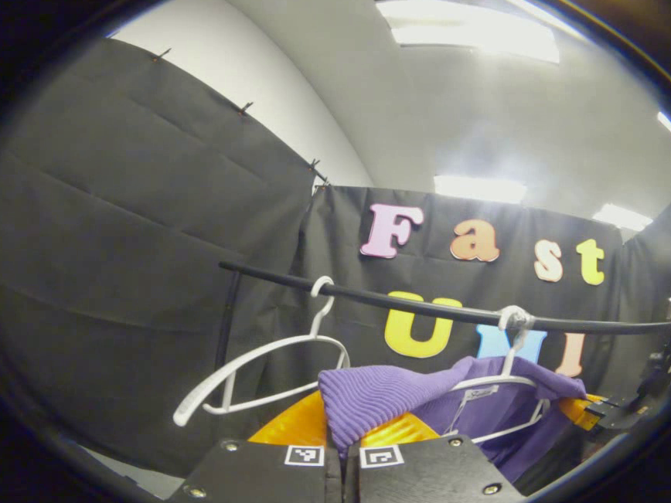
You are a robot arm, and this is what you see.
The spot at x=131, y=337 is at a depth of 0.592 meters.
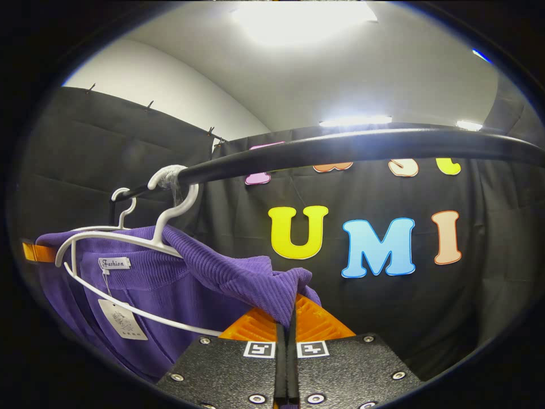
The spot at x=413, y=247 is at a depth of 0.638 meters.
